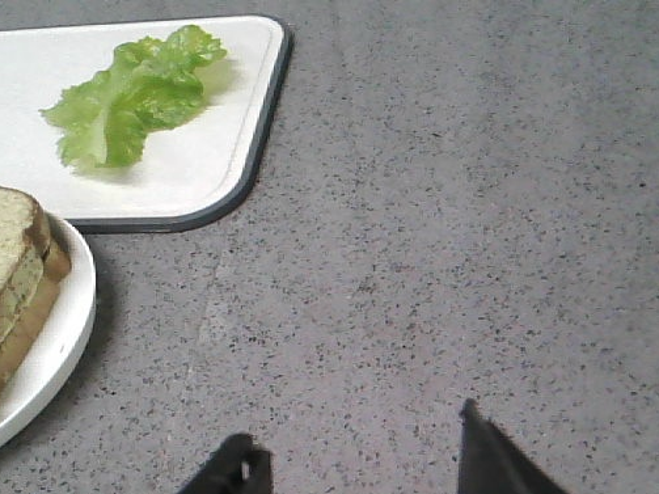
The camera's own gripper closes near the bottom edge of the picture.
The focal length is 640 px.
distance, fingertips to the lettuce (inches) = 15.6
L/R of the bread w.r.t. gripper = left
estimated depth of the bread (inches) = 12.7
